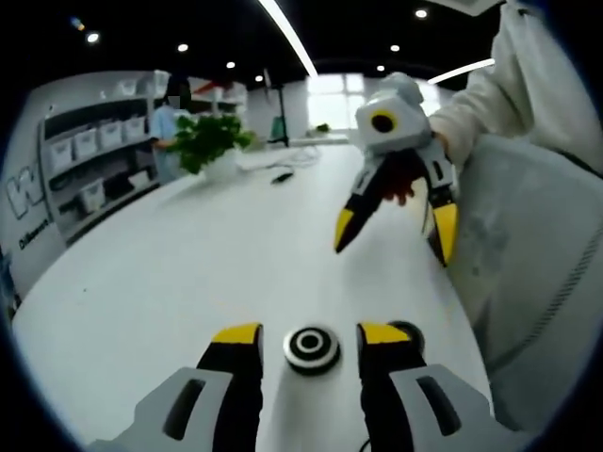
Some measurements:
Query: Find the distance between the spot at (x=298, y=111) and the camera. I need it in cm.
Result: I'd say 442.6 cm.
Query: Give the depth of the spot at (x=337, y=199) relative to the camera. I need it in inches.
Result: That's 17.5 in.
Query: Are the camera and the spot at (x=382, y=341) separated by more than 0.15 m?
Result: No.
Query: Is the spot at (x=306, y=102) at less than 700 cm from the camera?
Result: Yes.
